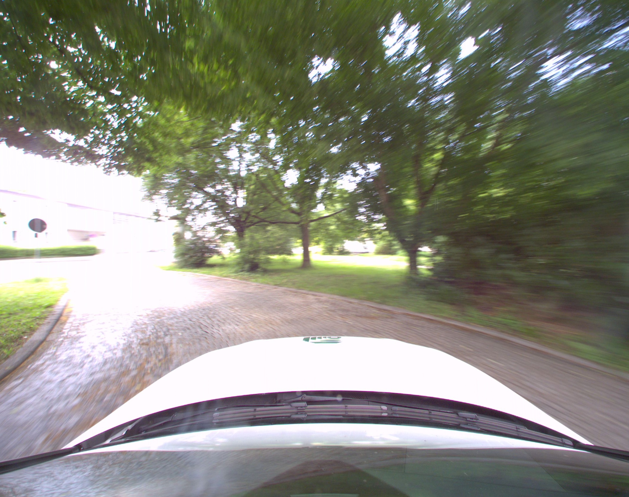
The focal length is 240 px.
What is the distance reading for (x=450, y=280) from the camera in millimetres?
6375

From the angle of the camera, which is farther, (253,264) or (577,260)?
(253,264)

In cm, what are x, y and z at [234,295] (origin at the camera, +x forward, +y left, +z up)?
(746, 267, -153)

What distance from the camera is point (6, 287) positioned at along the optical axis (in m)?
8.55

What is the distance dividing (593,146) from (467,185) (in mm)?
1932

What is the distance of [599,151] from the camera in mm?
2545

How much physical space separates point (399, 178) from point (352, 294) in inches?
142

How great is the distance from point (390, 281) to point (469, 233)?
4452mm

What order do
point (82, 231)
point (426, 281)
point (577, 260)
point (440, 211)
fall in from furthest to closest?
point (82, 231)
point (426, 281)
point (440, 211)
point (577, 260)

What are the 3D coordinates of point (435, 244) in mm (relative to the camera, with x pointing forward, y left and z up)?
(6004, -2973, 53)

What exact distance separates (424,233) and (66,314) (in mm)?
9201

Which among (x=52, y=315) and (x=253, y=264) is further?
(x=253, y=264)

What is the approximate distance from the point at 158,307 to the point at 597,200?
887cm

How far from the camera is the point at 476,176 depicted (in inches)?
191

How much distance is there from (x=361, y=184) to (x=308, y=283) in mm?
5205

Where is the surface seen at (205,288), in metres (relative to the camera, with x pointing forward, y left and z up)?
(8.92, 4.28, -1.54)

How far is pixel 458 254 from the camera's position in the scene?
5.32 metres

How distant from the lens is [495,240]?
4.89 m

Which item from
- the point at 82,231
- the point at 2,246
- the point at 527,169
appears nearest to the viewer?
the point at 527,169

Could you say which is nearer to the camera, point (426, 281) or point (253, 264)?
point (426, 281)

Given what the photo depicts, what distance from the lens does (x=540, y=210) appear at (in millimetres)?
5449

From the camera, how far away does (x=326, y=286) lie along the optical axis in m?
8.26

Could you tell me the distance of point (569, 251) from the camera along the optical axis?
370 cm
